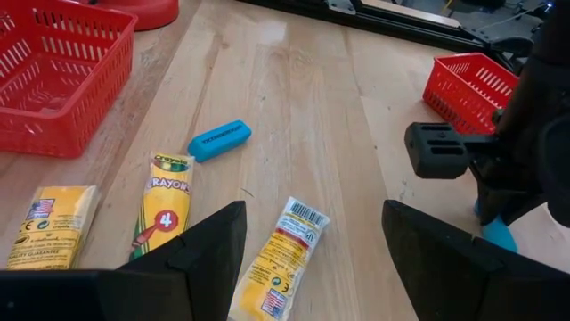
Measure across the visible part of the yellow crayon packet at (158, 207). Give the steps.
Physical size ≈ 3.1 cm
Opposite edges: (141, 203), (187, 214)
Apparent size = sqrt((187 - 141)^2 + (214 - 203)^2) = 47 px
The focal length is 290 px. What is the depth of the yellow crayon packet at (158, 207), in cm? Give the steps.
Distance from the camera = focal length * physical size / apparent size = 290 * 3.1 / 47 = 19.1 cm
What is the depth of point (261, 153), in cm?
27.2
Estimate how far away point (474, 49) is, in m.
0.549
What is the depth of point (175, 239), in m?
0.074
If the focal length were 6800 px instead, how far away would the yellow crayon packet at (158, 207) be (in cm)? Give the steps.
Distance from the camera = focal length * physical size / apparent size = 6800 * 3.1 / 47 = 448.5 cm
